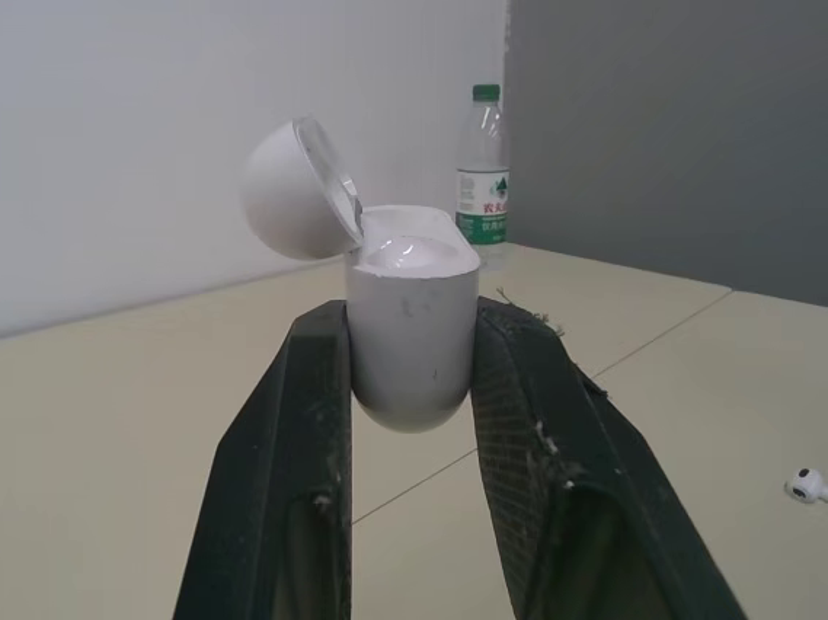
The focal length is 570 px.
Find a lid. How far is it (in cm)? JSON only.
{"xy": [301, 205], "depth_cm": 7.8}
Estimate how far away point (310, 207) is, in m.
0.078
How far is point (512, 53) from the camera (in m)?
0.859
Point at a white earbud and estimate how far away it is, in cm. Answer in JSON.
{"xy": [806, 488], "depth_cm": 29.1}
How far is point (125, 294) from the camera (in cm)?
60.2
